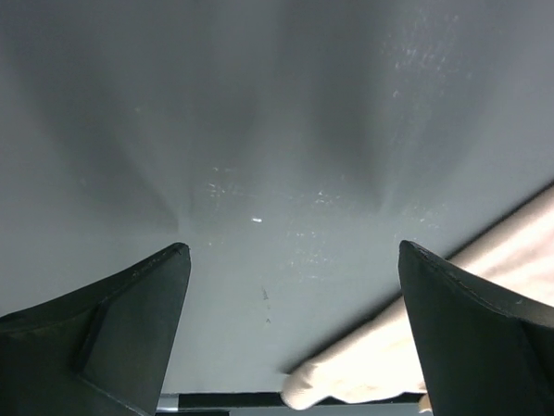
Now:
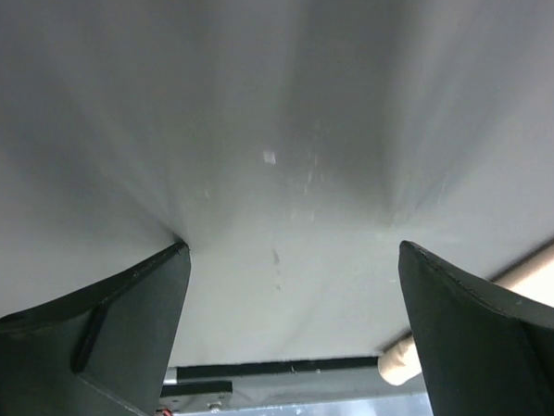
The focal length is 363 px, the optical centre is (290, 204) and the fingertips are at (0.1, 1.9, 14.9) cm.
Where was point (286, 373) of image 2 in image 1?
[282, 405]
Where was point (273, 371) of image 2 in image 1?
[270, 402]
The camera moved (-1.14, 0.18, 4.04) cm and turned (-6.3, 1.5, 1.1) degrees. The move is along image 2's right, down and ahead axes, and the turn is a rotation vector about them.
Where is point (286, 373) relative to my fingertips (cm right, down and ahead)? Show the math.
In image 1: (282, 405)
Lens distortion: small
Corrected for the turn = (282, 405) rotated by (6.3, -1.5, -1.1) degrees = (276, 356)
Disparity in y = 356 - 373 = -17 px
Pixels from centre = 356 - 204 = 152 px
Depth = (focal length · move down - pixels from centre · move ahead) / disparity = (363 · 0.18 - 152 · 4.04) / (-17) = (65.34 - 614.08) / (-17) = -548.74 / (-17) = 32.3 cm
Right of the camera ≈ -0.3 cm
Down from the camera ≈ 15.2 cm
Offset = (right, down, depth) - fingertips = (-0.3, 15.2, 32.3) - (0.1, 1.9, 14.9) = (-0.4, 13.3, 17.4) cm
Between the fingers? no
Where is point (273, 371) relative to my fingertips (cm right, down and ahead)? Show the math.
In image 1: (270, 402)
Lens distortion: small
Corrected for the turn = (270, 402) rotated by (6.3, -1.5, -1.1) degrees = (265, 354)
Disparity in y = 354 - 371 = -17 px
Pixels from centre = 354 - 204 = 150 px
Depth = (focal length · move down - pixels from centre · move ahead) / disparity = (363 · 0.18 - 150 · 4.04) / (-17) = (65.34 - 606) / (-17) = -540.66 / (-17) = 31.8 cm
Right of the camera = (x - centre x) · depth / focal length = (273 - 290) · 31.8 / 363 = -1.5 cm
Down from the camera = (y - centre y) · depth / focal length = (371 - 204) · 31.8 / 363 = 14.6 cm
Offset = (right, down, depth) - fingertips = (-1.5, 14.6, 31.8) - (0.1, 1.9, 14.9) = (-1.6, 12.7, 16.9) cm
Between the fingers? no
